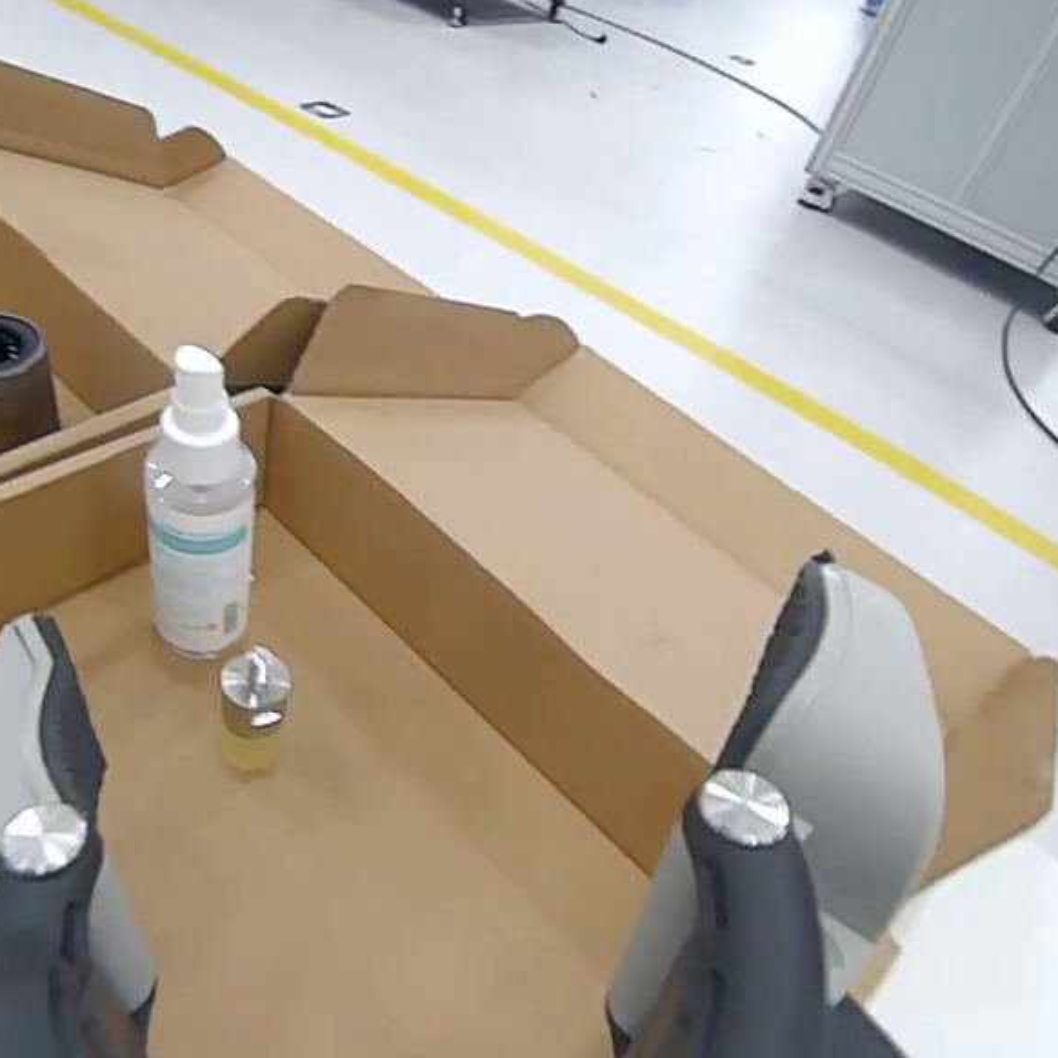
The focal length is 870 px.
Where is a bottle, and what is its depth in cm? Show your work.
Pixel: (199, 535)
Endpoints: (144, 502), (255, 502)
Size in pixels = 255 - 144 = 111 px
Physical size: about 3.9 cm
Distance from the camera = focal length * physical size / size in pixels = 870 * 3.9 / 111 = 30.6 cm
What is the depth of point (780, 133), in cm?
335.6
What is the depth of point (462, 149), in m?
2.50
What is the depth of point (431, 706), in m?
0.38
